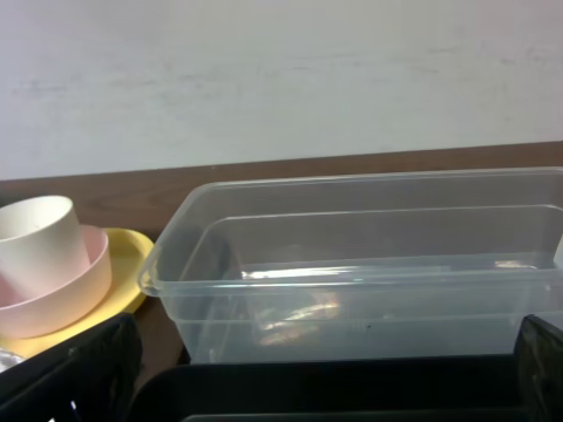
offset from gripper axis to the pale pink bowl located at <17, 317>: 9 inches left, 5 inches down
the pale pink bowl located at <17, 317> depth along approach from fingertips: 6 inches
